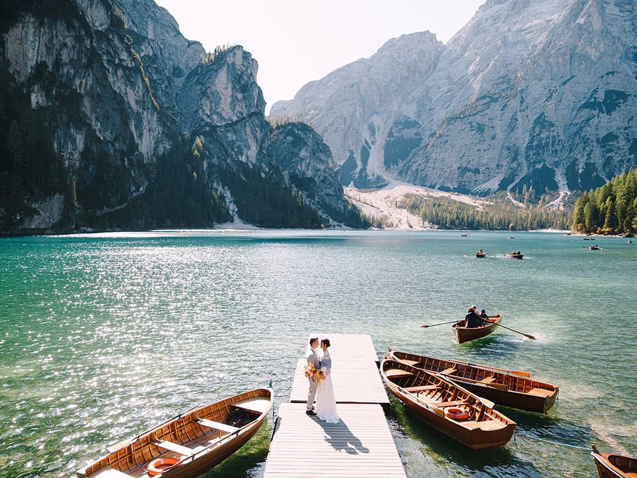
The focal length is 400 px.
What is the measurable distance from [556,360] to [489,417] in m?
16.1

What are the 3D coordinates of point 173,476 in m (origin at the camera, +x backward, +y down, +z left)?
(-13.09, 7.95, 4.86)

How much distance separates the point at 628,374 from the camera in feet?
89.0

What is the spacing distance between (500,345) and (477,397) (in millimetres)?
17586

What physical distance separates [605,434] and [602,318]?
1181 inches

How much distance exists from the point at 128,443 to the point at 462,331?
27.5 meters

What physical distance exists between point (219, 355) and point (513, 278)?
206 ft

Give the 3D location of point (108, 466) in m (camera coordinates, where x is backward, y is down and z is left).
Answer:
(-12.61, 7.36, 6.79)

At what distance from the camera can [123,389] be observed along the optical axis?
22673mm

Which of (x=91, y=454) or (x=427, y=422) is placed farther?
(x=427, y=422)

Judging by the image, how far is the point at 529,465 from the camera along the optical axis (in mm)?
16332

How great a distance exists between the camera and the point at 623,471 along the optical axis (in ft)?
43.5

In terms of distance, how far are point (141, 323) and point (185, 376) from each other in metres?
15.5

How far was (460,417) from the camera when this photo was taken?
17.9m

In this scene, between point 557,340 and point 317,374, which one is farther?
point 557,340

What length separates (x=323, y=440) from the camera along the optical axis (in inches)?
622

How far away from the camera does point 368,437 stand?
16.2 metres

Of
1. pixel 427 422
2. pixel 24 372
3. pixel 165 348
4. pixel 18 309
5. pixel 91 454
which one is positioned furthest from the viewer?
pixel 18 309

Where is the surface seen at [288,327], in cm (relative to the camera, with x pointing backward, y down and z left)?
(-3776, 850, 294)

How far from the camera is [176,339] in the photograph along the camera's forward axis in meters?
32.8

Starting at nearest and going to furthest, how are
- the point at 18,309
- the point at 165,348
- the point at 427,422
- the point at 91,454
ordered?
the point at 91,454 < the point at 427,422 < the point at 165,348 < the point at 18,309

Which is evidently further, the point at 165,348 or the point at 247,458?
the point at 165,348

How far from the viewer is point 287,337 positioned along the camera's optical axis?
112ft
